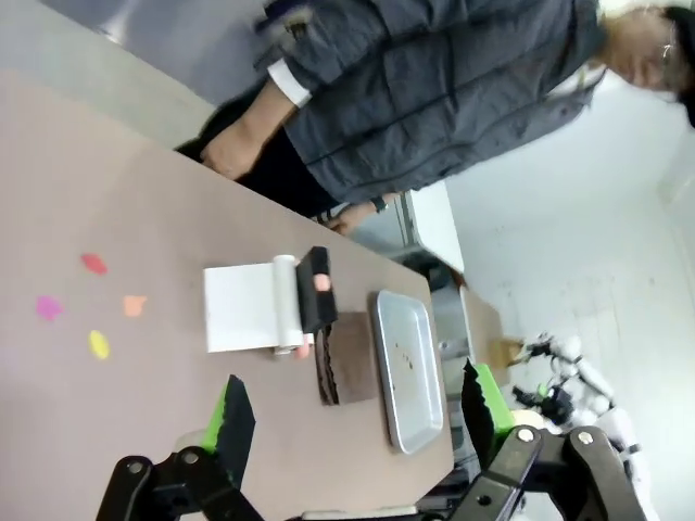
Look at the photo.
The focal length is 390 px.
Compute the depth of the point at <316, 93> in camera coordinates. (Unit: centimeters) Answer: 61.6
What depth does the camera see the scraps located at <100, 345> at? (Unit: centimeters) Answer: 31.4
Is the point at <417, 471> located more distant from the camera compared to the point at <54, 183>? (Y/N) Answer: Y.
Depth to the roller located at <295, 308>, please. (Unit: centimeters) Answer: 44.6
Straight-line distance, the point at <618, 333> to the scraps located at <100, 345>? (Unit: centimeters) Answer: 405.6
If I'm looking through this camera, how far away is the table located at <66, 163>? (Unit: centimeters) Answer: 30.8
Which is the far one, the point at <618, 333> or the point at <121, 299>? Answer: point at <618, 333>
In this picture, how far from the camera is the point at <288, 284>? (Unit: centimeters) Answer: 44.9
